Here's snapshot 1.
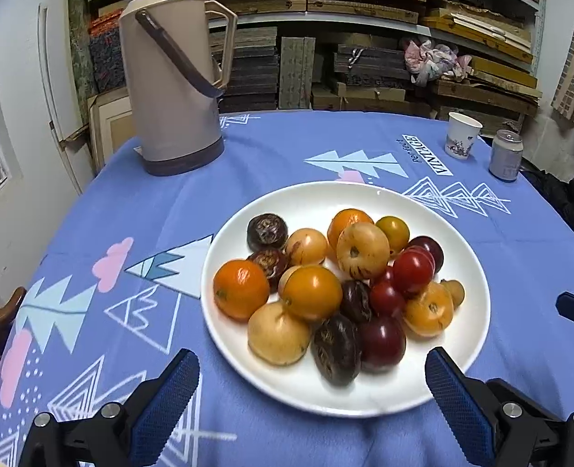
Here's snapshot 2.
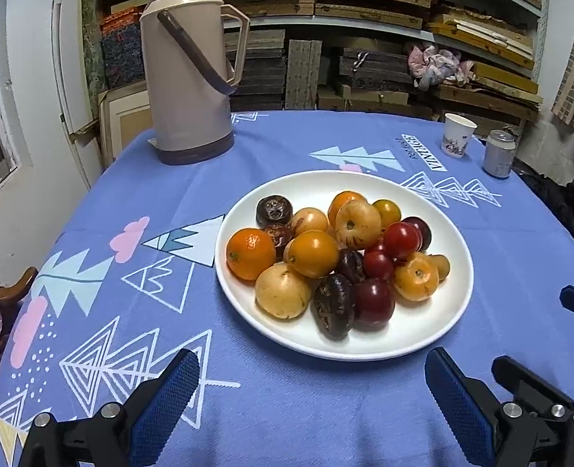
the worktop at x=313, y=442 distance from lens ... 158 mm
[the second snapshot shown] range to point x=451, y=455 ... 133 mm
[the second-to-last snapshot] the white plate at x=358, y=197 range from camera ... 325 mm
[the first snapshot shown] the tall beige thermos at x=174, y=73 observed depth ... 351 mm
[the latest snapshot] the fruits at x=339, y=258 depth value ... 236 mm
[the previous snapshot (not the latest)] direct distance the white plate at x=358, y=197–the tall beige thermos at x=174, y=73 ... 324 mm
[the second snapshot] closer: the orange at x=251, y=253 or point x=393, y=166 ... the orange at x=251, y=253
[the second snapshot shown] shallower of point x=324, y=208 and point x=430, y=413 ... point x=430, y=413
